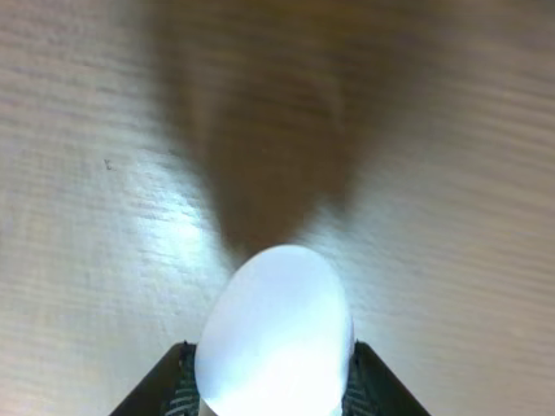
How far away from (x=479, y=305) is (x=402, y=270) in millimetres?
29

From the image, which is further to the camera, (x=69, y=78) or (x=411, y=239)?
(x=411, y=239)

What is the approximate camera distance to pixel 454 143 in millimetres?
109

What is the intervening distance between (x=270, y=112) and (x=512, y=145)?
0.206 ft

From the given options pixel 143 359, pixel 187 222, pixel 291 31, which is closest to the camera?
pixel 291 31

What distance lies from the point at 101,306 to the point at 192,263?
0.035 m

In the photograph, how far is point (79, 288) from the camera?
0.129m

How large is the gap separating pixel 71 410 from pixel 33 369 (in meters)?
0.023

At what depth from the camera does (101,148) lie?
0.358 ft

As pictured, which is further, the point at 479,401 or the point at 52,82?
the point at 479,401

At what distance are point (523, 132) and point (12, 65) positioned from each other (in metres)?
0.128

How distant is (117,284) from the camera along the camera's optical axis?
0.128 metres

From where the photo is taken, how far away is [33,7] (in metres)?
0.095

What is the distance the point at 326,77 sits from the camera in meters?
0.102

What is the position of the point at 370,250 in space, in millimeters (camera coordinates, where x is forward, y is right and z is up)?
(123, 27, -13)

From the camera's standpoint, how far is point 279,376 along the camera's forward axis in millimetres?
76

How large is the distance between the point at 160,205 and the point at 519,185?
98 mm

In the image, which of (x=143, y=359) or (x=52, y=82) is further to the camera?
(x=143, y=359)

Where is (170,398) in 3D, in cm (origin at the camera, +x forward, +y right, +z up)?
(7.0, -1.8, -3.2)

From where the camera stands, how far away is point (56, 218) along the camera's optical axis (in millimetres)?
118

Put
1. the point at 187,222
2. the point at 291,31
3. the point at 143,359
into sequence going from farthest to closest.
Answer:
1. the point at 143,359
2. the point at 187,222
3. the point at 291,31

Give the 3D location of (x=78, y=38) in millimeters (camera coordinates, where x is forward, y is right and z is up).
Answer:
(98, -47, 40)

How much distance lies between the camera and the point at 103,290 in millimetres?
129
